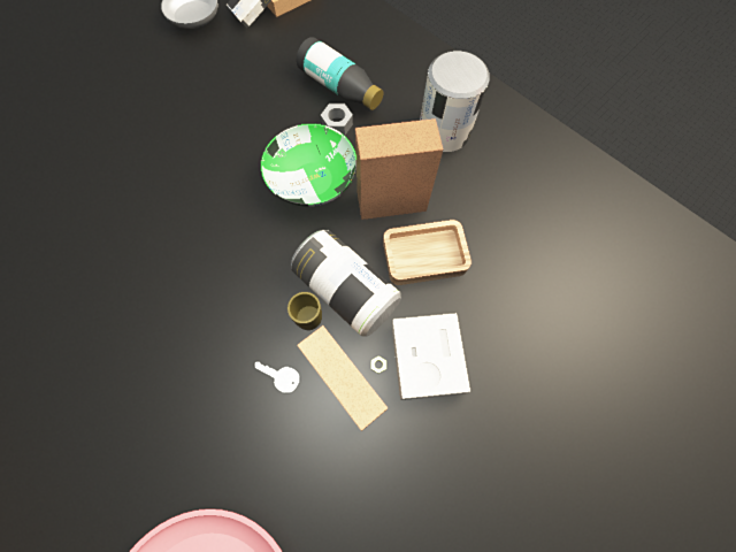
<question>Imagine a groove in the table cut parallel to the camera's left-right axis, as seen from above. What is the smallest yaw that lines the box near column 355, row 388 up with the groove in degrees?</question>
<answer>51°</answer>
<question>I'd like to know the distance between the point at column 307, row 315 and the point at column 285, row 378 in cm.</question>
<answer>7.8 centimeters</answer>
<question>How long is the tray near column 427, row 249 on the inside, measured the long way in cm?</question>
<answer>8.7 centimeters</answer>
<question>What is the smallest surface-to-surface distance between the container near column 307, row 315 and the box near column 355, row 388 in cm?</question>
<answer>1.1 centimeters</answer>
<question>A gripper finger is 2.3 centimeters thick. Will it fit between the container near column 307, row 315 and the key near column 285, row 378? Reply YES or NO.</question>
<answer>YES</answer>
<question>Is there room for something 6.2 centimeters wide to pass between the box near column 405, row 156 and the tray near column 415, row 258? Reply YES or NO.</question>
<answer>NO</answer>
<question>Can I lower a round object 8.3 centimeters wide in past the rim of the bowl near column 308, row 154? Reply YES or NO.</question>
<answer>YES</answer>
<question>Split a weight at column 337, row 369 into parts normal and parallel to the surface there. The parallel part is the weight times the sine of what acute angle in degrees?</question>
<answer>0°</answer>
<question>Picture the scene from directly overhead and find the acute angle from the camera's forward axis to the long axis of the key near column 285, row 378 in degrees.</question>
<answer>64°</answer>
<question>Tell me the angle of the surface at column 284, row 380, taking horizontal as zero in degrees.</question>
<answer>0°</answer>
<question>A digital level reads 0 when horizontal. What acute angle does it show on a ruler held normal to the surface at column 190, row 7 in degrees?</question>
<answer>89°</answer>
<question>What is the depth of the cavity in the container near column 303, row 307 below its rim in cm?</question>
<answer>4.2 centimeters</answer>
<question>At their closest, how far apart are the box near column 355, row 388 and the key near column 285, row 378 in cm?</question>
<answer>1.8 centimeters</answer>
